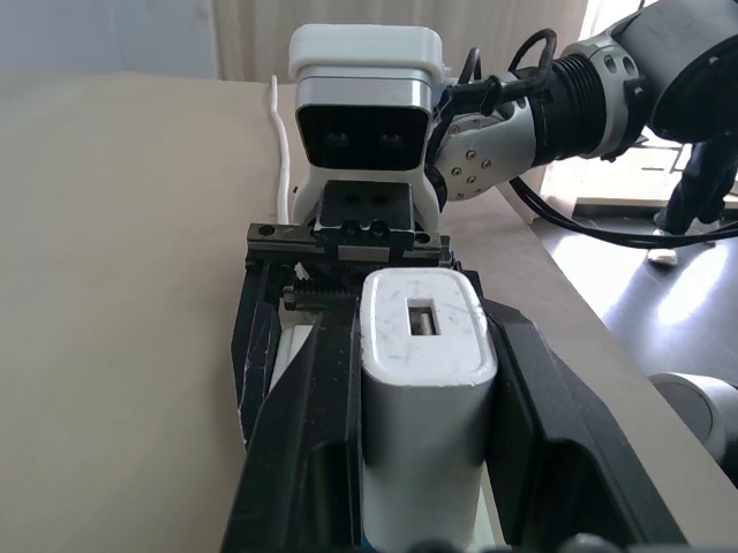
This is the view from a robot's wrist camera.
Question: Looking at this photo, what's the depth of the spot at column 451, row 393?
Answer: I'd estimate 7.0cm.

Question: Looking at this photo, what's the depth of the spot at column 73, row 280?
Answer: I'd estimate 23.3cm.

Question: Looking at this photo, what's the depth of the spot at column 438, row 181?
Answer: I'd estimate 22.9cm.

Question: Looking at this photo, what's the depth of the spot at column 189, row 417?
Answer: I'd estimate 17.0cm.

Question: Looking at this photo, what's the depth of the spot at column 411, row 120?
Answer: I'd estimate 14.2cm.

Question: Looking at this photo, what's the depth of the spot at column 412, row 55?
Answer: I'd estimate 13.2cm.

